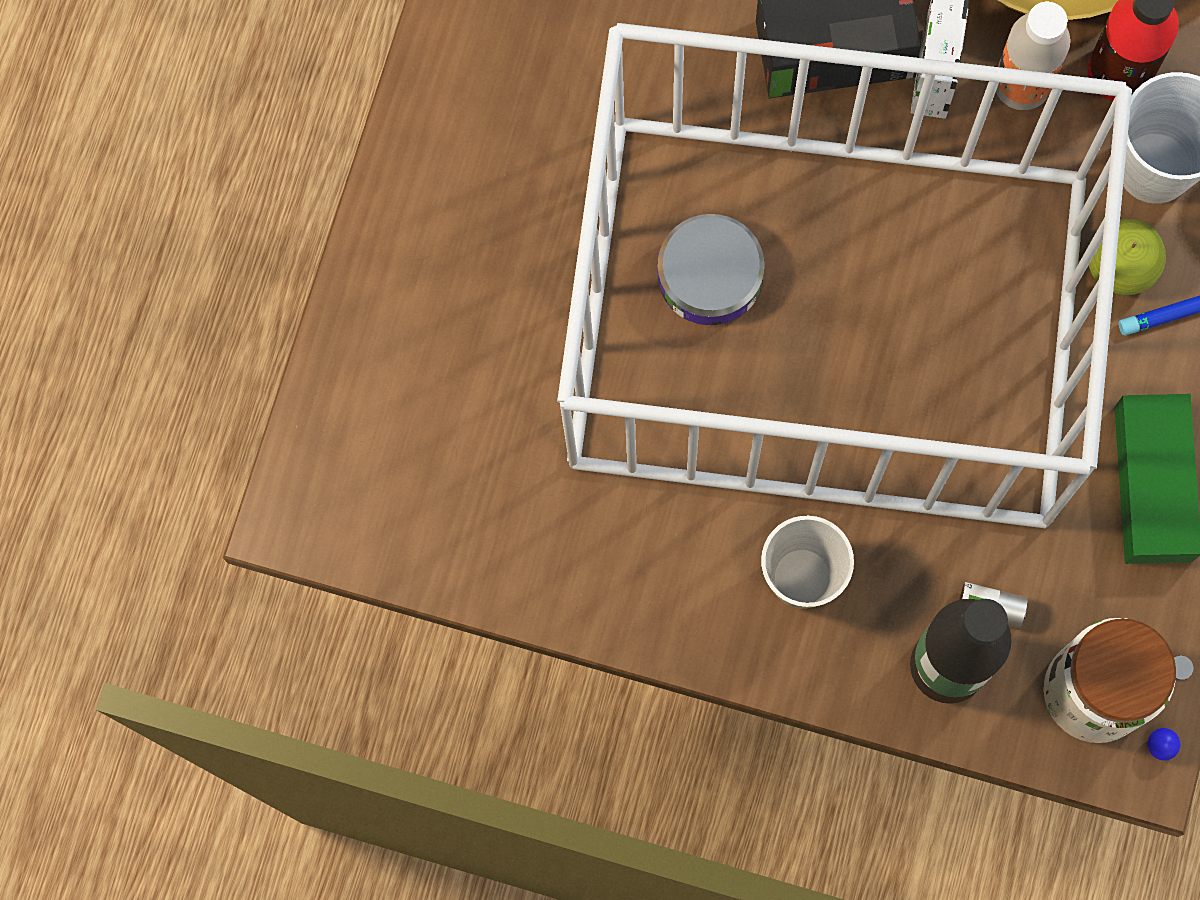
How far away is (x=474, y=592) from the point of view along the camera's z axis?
79.35 inches

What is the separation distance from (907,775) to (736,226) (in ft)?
3.306

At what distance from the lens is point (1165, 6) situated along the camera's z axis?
1.951m

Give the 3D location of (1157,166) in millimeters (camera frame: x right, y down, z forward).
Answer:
(452, -230, 2075)

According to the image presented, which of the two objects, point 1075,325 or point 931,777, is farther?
point 931,777

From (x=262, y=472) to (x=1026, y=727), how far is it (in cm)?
63.3

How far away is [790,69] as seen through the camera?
6.692 feet

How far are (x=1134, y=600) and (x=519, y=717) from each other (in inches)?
40.54

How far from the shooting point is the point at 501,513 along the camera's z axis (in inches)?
79.87

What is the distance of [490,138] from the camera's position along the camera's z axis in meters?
2.097

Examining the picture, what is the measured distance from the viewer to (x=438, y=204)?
2085 millimetres

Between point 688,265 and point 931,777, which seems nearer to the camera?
point 688,265

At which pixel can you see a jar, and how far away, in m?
(1110, 680), 1.861 m

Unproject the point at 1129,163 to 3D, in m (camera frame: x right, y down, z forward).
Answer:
(0.415, -0.224, 2.007)

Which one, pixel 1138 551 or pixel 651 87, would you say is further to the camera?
pixel 651 87

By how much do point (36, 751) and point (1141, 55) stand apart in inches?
60.03

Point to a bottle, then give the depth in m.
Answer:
[961,650], 1.823 m

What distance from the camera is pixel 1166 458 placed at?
6.525 feet

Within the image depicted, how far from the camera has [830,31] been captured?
2.034 metres
